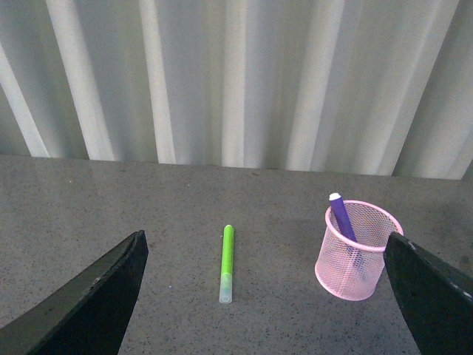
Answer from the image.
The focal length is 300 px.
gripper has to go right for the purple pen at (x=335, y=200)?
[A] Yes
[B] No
A

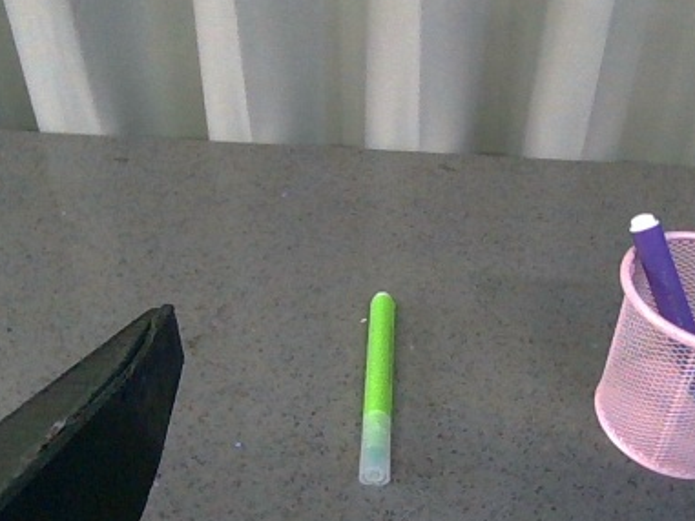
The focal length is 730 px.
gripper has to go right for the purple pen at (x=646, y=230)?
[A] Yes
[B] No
A

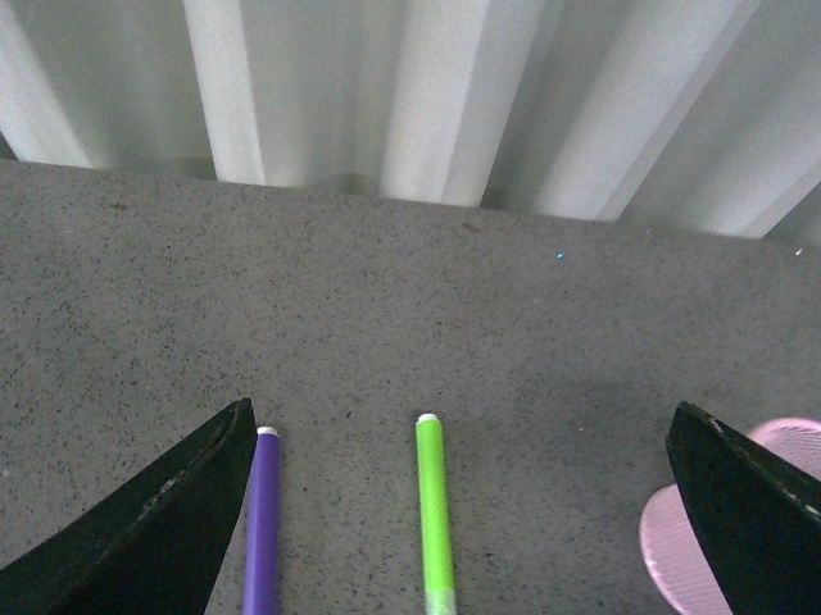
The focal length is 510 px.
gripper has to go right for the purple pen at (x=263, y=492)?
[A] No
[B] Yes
A

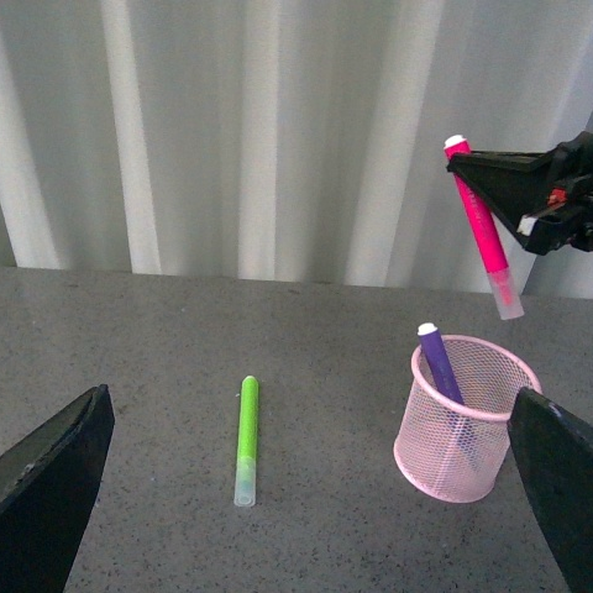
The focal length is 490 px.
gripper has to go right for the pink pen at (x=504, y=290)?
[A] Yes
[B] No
A

